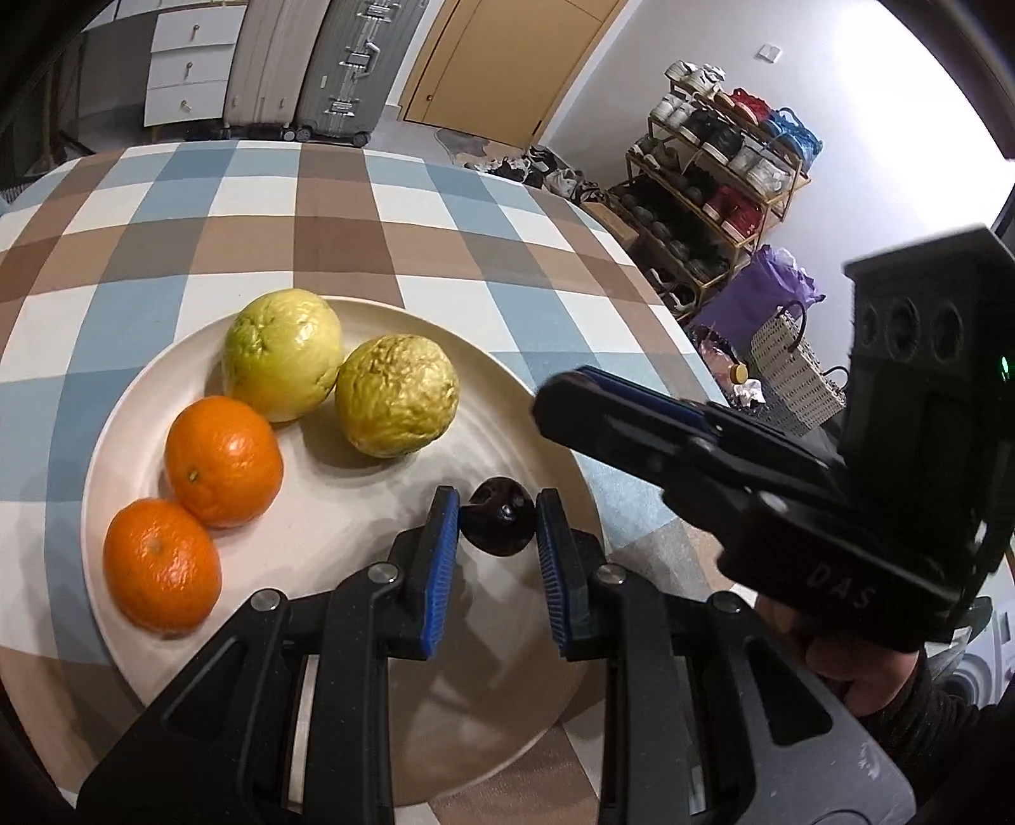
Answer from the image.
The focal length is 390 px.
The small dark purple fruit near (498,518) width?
A gripper closing on the small dark purple fruit near (498,518) needs an opening of about 2.6 cm.
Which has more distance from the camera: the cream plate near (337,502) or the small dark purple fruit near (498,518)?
Between the small dark purple fruit near (498,518) and the cream plate near (337,502), the one lying at greater depth is the cream plate.
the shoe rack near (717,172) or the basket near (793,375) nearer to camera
Between the shoe rack near (717,172) and the basket near (793,375), the lens is nearest to the basket.
